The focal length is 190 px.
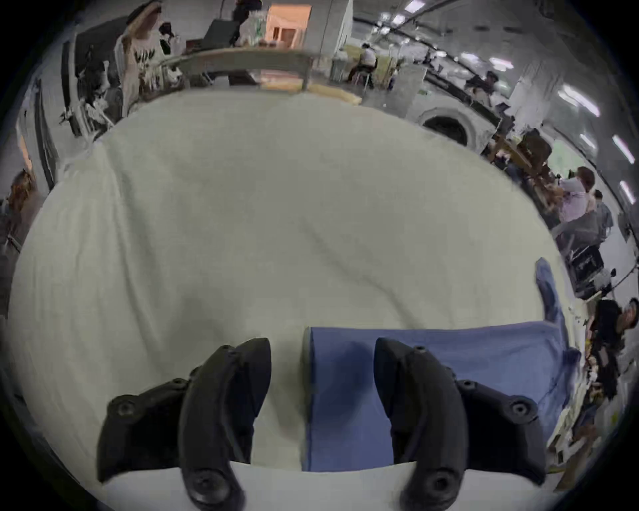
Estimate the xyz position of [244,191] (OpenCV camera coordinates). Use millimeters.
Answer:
(-80, -69, 184)

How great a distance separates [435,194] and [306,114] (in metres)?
0.319

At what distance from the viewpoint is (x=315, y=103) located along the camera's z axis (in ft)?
1.380

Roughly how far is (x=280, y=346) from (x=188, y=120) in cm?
45.9

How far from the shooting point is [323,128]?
1.023 ft

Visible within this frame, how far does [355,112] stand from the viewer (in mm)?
437

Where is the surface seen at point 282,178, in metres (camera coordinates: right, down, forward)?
(-0.044, -0.090, 0.205)

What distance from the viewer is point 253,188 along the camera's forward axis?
0.188m

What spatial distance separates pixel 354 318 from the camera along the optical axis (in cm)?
13.8

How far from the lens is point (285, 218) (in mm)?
174

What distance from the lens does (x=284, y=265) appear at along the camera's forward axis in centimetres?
15.0

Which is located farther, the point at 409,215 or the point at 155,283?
the point at 409,215

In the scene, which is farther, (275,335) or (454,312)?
(454,312)

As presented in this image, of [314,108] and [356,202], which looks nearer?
[356,202]

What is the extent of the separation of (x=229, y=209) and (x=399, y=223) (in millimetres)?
183

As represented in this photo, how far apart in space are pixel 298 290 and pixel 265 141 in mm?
236

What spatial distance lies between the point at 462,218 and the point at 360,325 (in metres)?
0.256

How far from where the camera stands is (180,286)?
12.2 cm

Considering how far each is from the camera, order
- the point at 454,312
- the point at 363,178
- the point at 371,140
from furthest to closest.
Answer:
the point at 371,140 → the point at 363,178 → the point at 454,312

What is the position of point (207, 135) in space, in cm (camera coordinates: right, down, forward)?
(-18.9, -20.4, 24.0)

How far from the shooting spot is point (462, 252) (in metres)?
0.203

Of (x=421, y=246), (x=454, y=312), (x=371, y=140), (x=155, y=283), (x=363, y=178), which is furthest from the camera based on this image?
(x=371, y=140)

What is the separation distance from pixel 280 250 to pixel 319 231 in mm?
41
